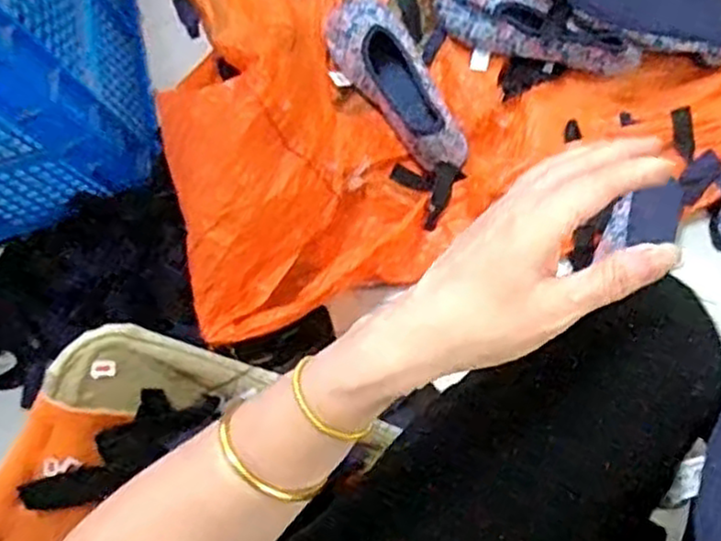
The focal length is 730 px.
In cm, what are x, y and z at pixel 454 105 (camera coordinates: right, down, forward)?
(12.2, -20.7, 90.6)

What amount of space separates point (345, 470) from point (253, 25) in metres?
0.54

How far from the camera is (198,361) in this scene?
19.12 inches

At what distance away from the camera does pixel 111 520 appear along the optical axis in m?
0.37

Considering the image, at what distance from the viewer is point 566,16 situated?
34.03 inches

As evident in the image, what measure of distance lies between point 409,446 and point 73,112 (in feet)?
1.87

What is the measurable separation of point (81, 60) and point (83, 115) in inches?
2.26

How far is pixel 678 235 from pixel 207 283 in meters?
0.54

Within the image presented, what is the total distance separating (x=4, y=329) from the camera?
0.97 meters

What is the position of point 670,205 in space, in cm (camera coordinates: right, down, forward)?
(36.2, -7.6, 79.9)

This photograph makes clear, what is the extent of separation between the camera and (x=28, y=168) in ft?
2.93

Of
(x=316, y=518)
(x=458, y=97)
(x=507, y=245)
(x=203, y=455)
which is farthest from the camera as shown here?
(x=458, y=97)

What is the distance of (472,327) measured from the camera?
0.30 metres

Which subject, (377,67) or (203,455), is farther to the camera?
(377,67)

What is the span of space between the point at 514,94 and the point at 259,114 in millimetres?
339

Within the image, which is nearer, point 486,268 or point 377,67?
point 486,268

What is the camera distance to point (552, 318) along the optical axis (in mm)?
298

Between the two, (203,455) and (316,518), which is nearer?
(203,455)

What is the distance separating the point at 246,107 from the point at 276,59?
0.191 ft

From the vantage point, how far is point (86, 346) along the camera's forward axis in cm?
46.3

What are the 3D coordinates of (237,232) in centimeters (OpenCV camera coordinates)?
(-11.9, -3.9, 77.1)

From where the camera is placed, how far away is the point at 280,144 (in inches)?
30.34

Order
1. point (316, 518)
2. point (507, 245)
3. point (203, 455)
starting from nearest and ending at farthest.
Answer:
point (507, 245) < point (203, 455) < point (316, 518)
